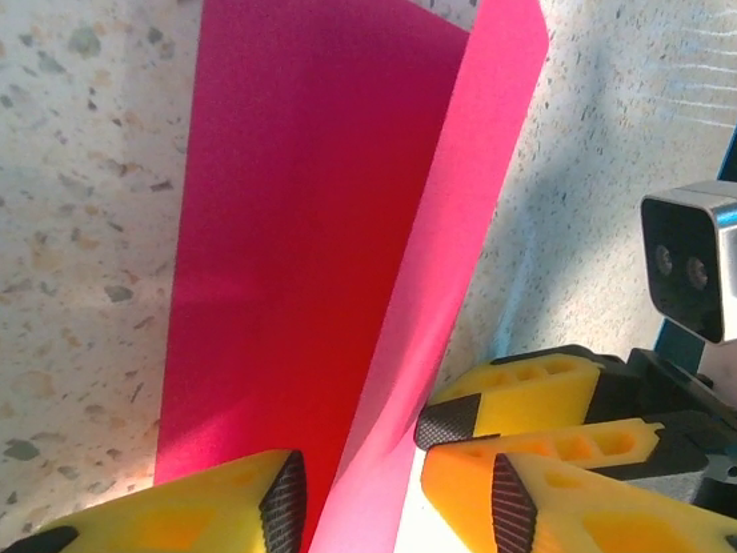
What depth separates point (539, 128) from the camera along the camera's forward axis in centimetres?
16.9

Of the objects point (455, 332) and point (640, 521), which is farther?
point (455, 332)

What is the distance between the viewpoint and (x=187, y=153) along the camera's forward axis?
82 mm

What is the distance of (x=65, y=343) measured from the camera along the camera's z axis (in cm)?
7.8

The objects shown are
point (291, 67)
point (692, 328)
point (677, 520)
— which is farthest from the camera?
point (692, 328)

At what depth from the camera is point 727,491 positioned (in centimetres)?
13.3

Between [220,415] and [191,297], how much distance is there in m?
0.03

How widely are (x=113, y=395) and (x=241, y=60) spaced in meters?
0.06

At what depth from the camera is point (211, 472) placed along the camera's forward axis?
0.08m

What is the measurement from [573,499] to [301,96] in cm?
7.7

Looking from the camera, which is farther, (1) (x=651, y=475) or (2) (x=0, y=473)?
(1) (x=651, y=475)

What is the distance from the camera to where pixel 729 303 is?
0.463 ft

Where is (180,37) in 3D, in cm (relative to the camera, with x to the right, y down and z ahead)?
(-2.7, -3.4, 7.5)

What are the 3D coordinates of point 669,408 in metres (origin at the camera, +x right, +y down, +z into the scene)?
(0.099, 0.043, 0.164)

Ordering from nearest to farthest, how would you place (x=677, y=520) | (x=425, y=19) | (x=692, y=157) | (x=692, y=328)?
(x=677, y=520), (x=425, y=19), (x=692, y=328), (x=692, y=157)

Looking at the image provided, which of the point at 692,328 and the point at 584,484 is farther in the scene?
the point at 692,328

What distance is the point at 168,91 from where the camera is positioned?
0.251ft

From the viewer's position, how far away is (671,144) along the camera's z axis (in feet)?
1.02

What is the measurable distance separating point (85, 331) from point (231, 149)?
0.04 m

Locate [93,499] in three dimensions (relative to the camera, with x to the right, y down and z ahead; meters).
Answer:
(-0.047, 0.038, 0.090)

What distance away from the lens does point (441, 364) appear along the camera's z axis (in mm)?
172

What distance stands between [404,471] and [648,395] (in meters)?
0.09

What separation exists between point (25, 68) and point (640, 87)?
241 mm
